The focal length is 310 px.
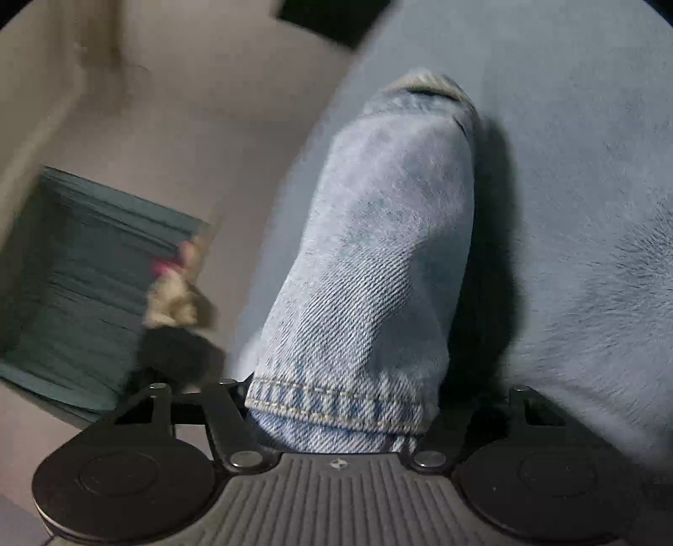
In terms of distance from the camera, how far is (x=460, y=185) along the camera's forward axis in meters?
0.10

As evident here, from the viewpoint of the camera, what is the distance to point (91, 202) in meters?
1.57

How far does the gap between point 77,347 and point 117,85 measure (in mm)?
1968

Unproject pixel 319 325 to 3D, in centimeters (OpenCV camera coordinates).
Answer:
(-0.5, 0.8, 8.8)

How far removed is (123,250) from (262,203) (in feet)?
3.69

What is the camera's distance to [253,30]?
3.684 ft

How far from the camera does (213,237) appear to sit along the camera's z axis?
1.81 metres

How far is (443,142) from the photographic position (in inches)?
3.99

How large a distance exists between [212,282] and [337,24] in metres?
1.52

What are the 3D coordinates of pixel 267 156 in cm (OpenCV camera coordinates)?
(-48.3, -94.8, 199.4)

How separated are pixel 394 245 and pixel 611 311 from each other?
3.61 inches

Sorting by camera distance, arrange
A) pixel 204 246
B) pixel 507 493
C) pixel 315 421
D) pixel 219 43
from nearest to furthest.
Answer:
1. pixel 507 493
2. pixel 315 421
3. pixel 219 43
4. pixel 204 246

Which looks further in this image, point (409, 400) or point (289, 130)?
point (289, 130)

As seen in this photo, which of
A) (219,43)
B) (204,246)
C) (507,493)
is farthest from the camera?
(204,246)

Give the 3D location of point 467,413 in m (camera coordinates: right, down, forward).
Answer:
(0.035, 0.033, 0.078)

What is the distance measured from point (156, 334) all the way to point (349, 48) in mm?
1916

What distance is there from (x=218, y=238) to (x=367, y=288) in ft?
6.27

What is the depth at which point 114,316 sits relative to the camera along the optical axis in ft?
6.38

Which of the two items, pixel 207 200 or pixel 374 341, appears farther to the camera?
pixel 207 200

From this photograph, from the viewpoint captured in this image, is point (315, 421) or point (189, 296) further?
point (189, 296)

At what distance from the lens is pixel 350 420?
0.08 metres

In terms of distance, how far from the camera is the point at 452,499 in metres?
0.05

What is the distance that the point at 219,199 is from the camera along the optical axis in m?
1.85
